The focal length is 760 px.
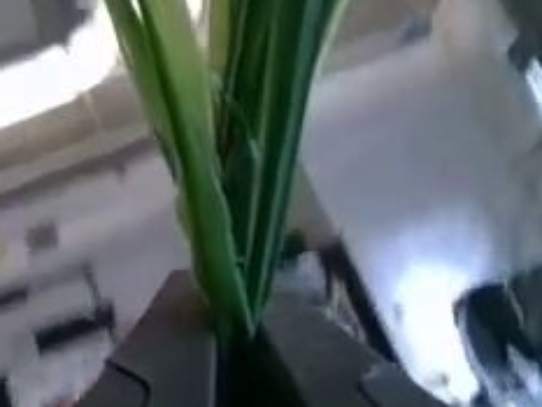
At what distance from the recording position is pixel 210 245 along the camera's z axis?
96mm

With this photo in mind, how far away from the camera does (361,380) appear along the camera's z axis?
0.074 m

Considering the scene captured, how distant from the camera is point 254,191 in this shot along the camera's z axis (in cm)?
9.8

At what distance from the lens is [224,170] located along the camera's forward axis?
9.8 cm

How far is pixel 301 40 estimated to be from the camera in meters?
0.093

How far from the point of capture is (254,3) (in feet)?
0.304

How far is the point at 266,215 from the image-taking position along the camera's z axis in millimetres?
98

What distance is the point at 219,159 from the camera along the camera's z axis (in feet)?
0.319
